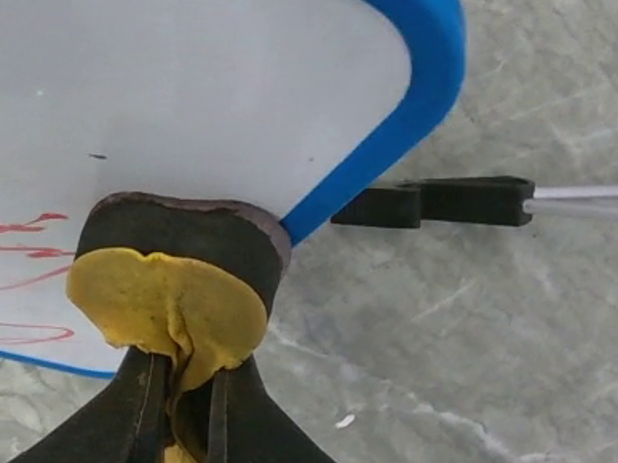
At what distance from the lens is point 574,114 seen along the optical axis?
0.916ft

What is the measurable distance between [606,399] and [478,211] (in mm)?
119

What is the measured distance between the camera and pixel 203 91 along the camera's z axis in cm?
9.6

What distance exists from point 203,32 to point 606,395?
27.0cm

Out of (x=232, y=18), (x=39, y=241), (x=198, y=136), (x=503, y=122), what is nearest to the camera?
(x=232, y=18)

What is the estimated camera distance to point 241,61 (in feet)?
0.29

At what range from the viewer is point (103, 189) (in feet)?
0.39

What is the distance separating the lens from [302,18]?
0.271 ft

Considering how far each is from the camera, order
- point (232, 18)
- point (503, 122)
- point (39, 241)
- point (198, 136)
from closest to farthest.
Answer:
point (232, 18) < point (198, 136) < point (39, 241) < point (503, 122)

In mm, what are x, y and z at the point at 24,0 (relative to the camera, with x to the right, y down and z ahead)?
(-35, -29, 83)

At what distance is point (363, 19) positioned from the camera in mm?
82

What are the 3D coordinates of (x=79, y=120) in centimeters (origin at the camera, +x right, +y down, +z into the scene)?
(-3.5, -1.7, 10.4)

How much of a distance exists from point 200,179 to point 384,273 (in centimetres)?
16.3

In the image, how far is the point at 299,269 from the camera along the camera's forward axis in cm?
26.0

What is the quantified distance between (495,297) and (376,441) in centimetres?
7.4

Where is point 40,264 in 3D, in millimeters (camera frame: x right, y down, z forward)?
(-60, 7, 149)

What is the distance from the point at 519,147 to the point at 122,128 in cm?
20.3

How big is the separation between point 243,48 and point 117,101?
2.3cm

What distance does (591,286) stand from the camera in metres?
0.29

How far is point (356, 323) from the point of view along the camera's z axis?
0.883 ft

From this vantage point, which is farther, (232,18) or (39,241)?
(39,241)

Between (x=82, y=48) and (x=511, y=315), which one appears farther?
(x=511, y=315)

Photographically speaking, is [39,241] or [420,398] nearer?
[39,241]
